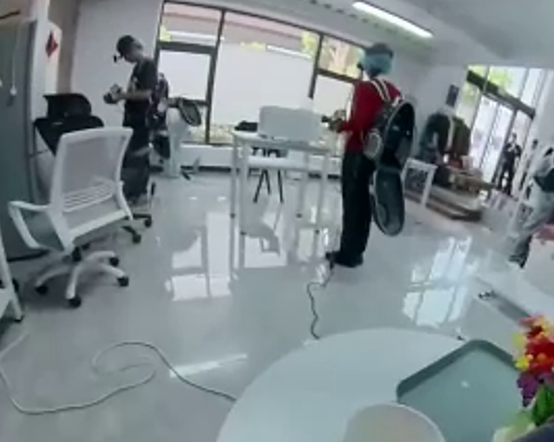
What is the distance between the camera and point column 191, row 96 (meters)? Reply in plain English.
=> From where the picture was taken, point column 191, row 96 is about 4.70 m away.
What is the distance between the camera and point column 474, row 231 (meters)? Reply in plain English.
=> From where the picture was taken, point column 474, row 231 is about 3.73 m away.
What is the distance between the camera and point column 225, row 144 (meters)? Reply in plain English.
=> From where the picture was taken, point column 225, row 144 is about 4.97 m away.
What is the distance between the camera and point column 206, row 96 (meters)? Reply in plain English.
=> From where the picture was taken, point column 206, row 96 is about 4.74 m away.
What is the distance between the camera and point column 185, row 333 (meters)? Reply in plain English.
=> From where the picture was taken, point column 185, row 333 is about 1.46 m away.
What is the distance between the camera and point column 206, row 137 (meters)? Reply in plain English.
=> From where the picture was taken, point column 206, row 137 is about 4.90 m away.
